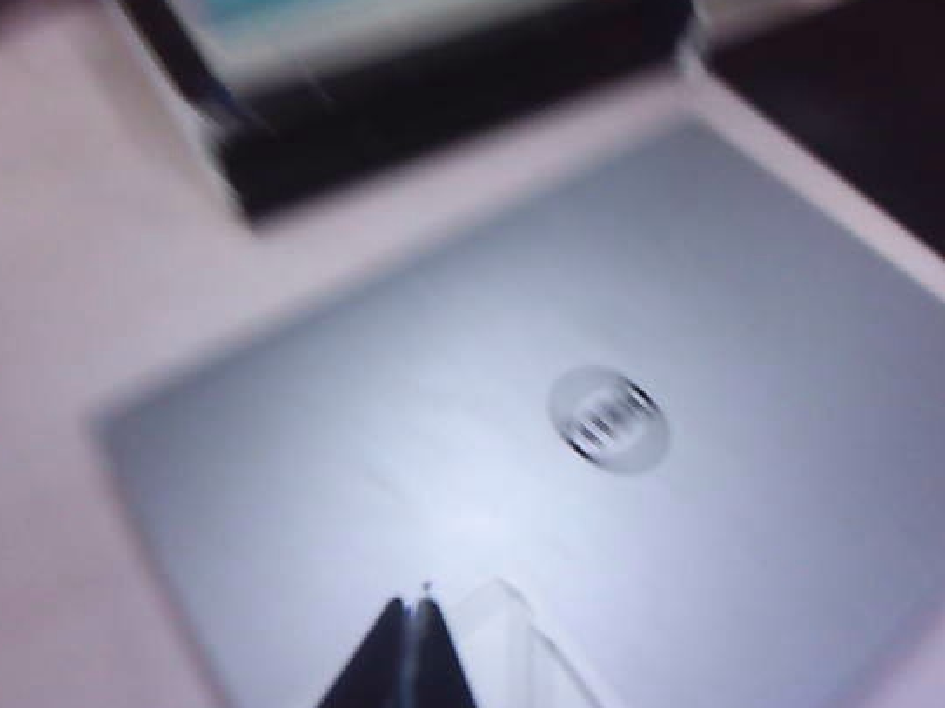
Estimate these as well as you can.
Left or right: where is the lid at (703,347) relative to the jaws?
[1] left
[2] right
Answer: [2]
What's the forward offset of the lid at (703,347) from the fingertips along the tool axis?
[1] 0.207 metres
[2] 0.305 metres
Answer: [1]
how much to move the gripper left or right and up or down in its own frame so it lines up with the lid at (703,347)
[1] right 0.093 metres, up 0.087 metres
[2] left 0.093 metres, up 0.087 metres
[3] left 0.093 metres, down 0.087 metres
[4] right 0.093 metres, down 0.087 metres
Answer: [4]
